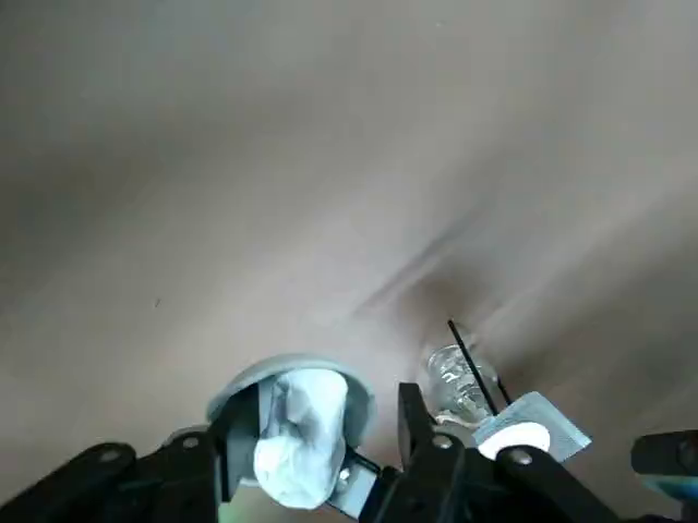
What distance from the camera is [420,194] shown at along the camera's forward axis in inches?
15.41

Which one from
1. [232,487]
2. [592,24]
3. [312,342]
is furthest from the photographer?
[312,342]

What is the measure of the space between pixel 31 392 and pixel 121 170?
0.799 ft

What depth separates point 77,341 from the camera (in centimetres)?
38.4

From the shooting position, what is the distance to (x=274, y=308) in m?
0.415

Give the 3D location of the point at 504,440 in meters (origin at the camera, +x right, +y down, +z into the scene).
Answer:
(0.142, 0.161, 0.389)

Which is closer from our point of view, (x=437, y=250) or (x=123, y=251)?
(x=123, y=251)

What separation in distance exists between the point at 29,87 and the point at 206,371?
28.1cm

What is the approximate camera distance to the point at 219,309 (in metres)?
0.402

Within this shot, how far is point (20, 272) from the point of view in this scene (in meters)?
0.343

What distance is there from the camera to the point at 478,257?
17.36 inches

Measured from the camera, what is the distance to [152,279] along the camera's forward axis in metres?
0.372

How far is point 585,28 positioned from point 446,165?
157mm

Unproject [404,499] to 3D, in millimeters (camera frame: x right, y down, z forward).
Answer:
(10, 43, 78)

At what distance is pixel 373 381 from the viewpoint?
1.621 ft

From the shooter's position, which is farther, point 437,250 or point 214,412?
point 437,250

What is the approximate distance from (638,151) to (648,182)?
41 millimetres

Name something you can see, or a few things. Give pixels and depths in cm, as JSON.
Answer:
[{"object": "cup", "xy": [357, 409], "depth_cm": 17.4}]
